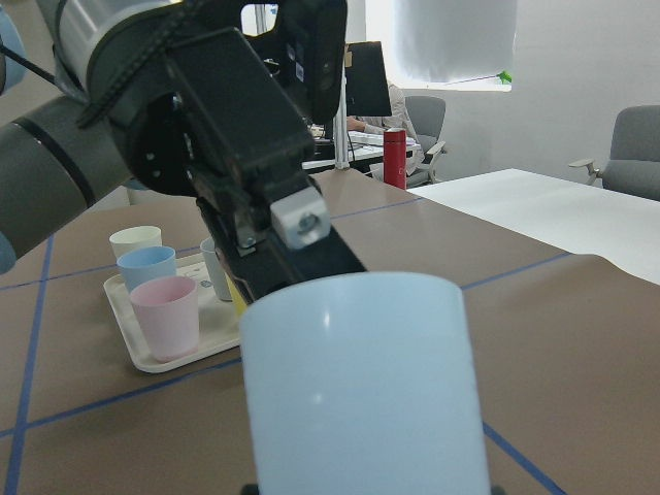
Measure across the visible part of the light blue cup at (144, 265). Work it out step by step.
Real span ≈ 7.4 cm
Endpoints: (122, 274), (174, 255)
Span in pixels = sqrt((174 - 122)^2 + (274 - 255)^2) = 55 px
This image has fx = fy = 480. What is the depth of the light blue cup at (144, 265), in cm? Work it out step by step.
Depth = focal length * real span / span in pixels = 480 * 7.4 / 55 = 64.6 cm
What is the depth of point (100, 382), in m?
0.542
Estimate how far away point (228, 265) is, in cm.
25.8
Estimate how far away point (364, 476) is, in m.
0.133
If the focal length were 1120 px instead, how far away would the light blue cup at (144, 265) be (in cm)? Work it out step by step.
Depth = focal length * real span / span in pixels = 1120 * 7.4 / 55 = 150.7 cm
